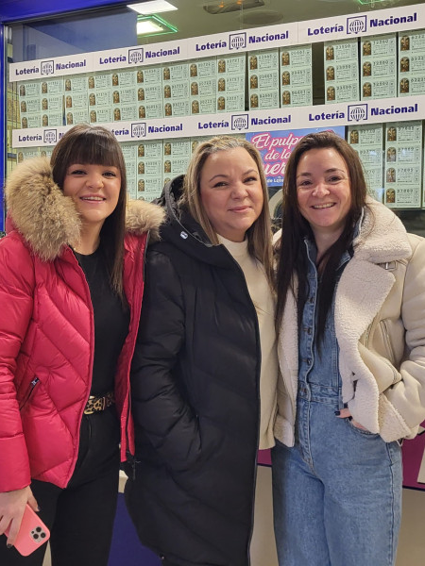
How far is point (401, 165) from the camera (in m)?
2.693
